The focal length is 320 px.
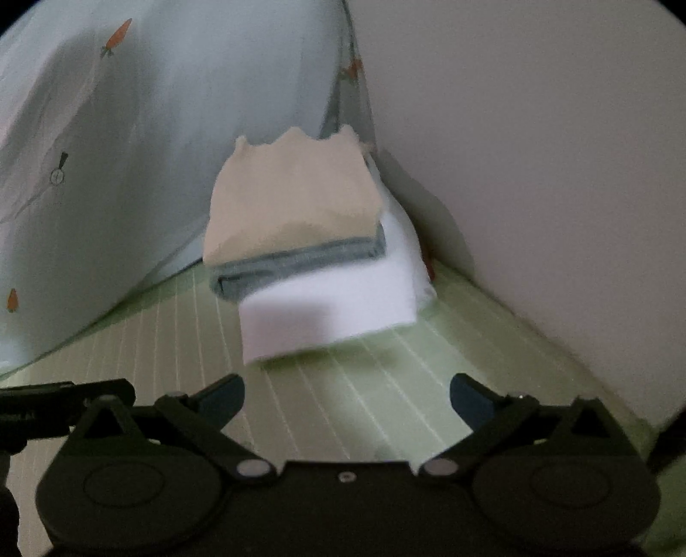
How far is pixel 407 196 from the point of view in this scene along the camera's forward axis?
1.540 feet

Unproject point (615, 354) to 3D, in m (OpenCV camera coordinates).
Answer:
(0.258, 0.058, 0.229)

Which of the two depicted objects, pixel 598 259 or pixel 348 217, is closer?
pixel 598 259

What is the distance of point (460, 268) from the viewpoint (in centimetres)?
42.2

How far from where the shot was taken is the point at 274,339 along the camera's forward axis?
339mm

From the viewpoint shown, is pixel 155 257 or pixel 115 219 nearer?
pixel 115 219

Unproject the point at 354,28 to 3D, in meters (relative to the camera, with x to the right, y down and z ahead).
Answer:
(0.006, -0.420, 0.374)

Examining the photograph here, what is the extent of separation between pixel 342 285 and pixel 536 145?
0.25 m

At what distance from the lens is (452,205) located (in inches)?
15.07

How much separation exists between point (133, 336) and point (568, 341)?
0.62 meters

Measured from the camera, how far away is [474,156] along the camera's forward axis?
0.31 meters

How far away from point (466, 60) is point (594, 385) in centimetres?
36.4

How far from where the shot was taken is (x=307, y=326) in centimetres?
34.3

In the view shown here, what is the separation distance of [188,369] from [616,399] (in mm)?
503

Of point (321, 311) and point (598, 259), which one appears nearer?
point (598, 259)

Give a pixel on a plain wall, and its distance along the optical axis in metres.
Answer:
(536, 172), 0.250 metres

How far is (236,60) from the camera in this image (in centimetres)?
35.7

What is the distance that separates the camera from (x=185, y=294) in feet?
1.72
